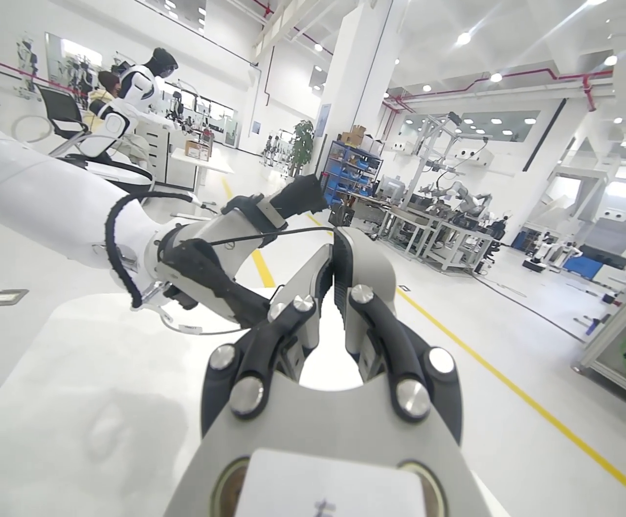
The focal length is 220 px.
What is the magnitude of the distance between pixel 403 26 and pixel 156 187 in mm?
5820

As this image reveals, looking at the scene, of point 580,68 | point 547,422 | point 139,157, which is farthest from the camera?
point 580,68

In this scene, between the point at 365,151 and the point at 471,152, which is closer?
the point at 365,151

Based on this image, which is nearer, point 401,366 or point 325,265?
point 401,366

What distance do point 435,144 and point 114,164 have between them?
4787 millimetres

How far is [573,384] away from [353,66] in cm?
581.0

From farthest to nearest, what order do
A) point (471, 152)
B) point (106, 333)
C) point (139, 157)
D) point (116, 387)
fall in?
point (471, 152) > point (139, 157) > point (106, 333) > point (116, 387)

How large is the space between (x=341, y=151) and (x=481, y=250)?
353.3cm

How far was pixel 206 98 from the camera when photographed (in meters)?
5.737

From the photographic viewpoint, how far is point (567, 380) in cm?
200.4

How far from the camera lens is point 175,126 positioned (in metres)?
2.308

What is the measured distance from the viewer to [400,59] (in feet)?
18.215

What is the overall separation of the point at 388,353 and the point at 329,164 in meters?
5.394

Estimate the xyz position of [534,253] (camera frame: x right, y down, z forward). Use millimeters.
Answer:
(5467, 322, 5872)

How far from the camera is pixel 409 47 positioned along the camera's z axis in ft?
16.875

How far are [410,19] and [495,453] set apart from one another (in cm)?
669.4

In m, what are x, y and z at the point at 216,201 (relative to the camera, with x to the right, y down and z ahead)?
(-1.726, -0.597, 3.246)

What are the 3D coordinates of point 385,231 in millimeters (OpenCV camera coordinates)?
(1120, -211, 4593)

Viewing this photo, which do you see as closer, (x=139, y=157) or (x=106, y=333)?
(x=106, y=333)

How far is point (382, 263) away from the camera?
0.100 m

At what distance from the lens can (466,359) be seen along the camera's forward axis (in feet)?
5.902

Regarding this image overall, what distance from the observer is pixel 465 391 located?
148.6 centimetres

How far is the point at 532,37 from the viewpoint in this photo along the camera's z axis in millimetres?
3893
